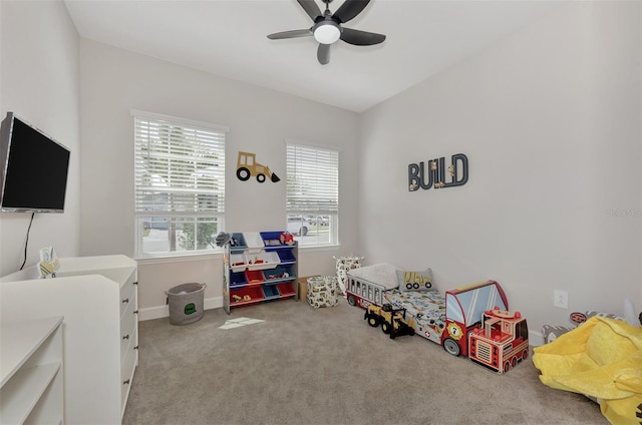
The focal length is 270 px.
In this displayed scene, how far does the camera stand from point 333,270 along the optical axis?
430 cm

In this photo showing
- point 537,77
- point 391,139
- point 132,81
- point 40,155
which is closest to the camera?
point 40,155

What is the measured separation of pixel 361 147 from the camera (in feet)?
14.8

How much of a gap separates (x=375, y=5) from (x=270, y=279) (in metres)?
3.12

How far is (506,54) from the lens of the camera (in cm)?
260

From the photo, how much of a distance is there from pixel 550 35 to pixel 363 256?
335cm

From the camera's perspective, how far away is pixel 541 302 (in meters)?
2.37

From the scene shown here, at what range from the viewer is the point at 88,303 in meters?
1.31

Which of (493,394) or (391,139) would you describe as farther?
(391,139)

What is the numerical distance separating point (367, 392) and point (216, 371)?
1118 millimetres

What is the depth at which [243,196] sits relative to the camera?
3.56 meters

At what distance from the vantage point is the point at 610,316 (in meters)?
1.90

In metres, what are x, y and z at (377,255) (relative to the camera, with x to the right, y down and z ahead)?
(0.88, 0.66, 4.14)

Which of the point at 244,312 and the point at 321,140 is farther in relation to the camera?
the point at 321,140

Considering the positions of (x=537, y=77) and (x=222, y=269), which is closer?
(x=537, y=77)

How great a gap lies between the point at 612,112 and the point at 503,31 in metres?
1.20

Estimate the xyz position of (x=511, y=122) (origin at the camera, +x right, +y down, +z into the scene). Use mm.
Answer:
(1822, -861, 2555)

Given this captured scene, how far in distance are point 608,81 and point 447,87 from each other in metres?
1.40

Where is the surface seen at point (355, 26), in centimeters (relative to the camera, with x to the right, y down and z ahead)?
(32, -172, 247)

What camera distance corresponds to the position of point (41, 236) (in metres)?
1.84

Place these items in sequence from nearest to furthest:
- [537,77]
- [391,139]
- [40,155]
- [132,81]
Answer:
[40,155]
[537,77]
[132,81]
[391,139]

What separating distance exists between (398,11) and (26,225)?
10.3 feet

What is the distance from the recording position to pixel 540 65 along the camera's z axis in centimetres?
236
